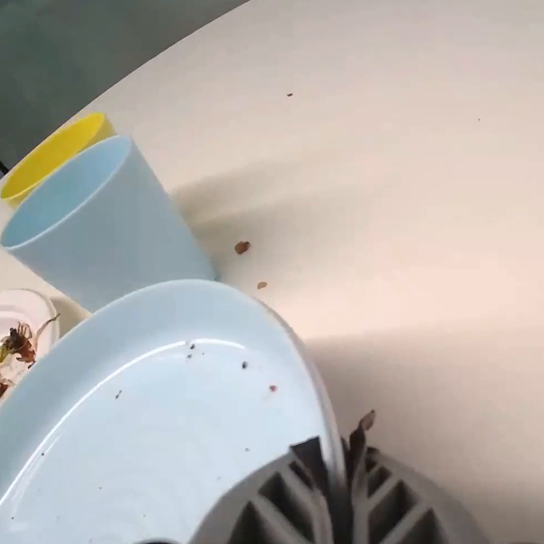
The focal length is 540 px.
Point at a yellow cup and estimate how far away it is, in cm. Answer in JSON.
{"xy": [47, 151], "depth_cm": 32.0}
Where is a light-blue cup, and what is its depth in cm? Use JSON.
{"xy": [101, 228], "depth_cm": 21.7}
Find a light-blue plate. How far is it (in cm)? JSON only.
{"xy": [121, 439], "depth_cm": 20.1}
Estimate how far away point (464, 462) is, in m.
0.162
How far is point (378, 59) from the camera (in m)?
0.395
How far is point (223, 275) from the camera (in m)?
0.290
